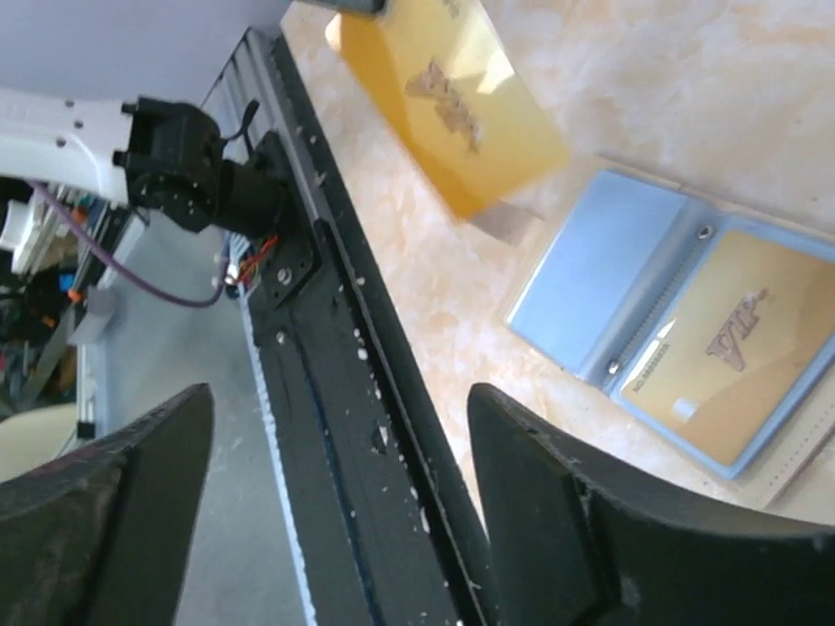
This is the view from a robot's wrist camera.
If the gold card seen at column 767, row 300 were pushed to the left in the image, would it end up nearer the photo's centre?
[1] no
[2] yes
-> [2]
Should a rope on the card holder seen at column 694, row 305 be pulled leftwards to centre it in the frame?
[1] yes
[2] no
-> [1]
